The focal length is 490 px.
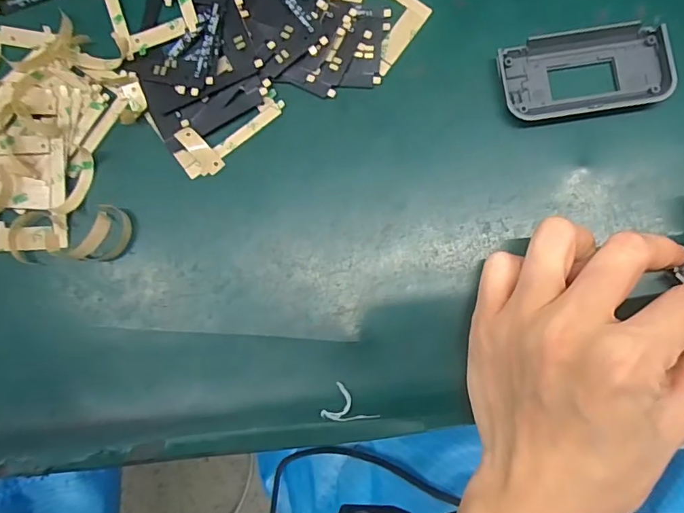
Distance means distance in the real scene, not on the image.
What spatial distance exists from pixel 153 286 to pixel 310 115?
107 millimetres

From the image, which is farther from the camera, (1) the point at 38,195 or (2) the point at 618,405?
(1) the point at 38,195

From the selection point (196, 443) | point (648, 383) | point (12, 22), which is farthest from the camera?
point (12, 22)

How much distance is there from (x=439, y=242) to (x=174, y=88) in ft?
0.467

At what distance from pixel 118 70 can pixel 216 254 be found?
3.92 inches

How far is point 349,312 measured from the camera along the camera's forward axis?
0.222m

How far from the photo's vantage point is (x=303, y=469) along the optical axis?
0.419 metres

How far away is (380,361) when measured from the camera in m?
0.218

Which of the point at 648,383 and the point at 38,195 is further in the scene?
the point at 38,195

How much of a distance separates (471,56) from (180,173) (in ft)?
0.480

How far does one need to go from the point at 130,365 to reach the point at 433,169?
16.6cm

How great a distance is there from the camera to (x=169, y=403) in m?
0.231

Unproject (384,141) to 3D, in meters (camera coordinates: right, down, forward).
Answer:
(0.020, -0.053, 0.227)

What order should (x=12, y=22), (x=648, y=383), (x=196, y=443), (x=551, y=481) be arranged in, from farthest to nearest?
(x=12, y=22), (x=196, y=443), (x=551, y=481), (x=648, y=383)

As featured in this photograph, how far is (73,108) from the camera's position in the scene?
0.243 m

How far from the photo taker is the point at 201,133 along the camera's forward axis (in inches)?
9.27

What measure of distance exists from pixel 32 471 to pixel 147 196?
0.130 m

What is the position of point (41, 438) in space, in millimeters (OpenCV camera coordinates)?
(-135, 83, 241)

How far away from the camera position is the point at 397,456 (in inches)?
13.84

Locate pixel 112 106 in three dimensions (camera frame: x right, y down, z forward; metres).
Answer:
(-0.106, -0.070, 0.243)

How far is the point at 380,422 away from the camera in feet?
0.716

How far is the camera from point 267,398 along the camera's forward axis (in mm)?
223

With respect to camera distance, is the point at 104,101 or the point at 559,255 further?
the point at 104,101
